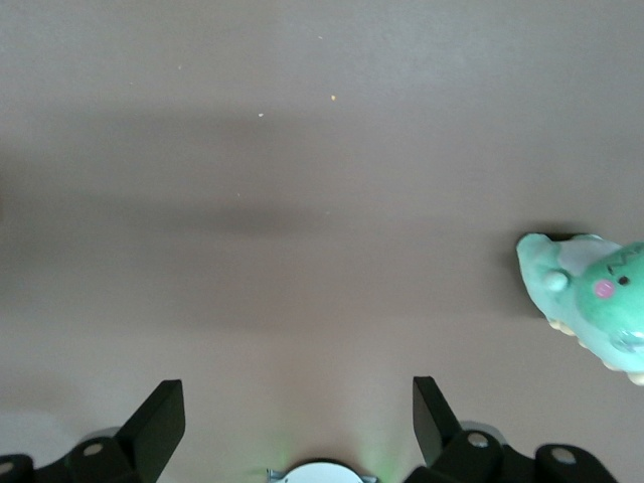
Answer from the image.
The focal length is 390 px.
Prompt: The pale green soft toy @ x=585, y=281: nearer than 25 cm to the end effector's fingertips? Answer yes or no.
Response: no

